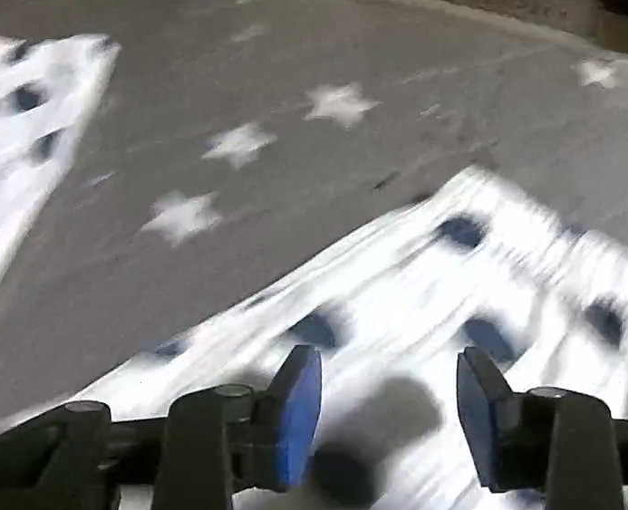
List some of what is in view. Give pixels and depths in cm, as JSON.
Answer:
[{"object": "spotted cloth", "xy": [461, 296], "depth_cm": 21.6}]

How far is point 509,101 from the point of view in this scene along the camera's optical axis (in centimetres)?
29.2

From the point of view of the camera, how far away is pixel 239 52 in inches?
12.60

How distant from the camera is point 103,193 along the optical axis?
0.826 ft

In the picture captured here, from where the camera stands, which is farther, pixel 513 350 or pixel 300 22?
pixel 300 22

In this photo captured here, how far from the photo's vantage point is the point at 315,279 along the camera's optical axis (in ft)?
0.73

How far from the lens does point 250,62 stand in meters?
0.32

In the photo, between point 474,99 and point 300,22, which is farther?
point 300,22

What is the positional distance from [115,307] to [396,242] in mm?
98

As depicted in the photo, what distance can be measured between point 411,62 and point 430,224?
0.11 metres

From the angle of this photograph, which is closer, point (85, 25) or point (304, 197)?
point (304, 197)

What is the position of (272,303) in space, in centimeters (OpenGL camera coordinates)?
(-1.3, -1.5, -21.6)

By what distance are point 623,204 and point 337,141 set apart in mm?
118

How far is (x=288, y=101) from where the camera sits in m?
0.29

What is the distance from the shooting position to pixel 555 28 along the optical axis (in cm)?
169.4

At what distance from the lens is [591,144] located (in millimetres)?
271

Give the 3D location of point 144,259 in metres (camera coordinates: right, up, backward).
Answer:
(-0.059, -0.002, -0.229)

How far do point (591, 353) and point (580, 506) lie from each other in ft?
0.48
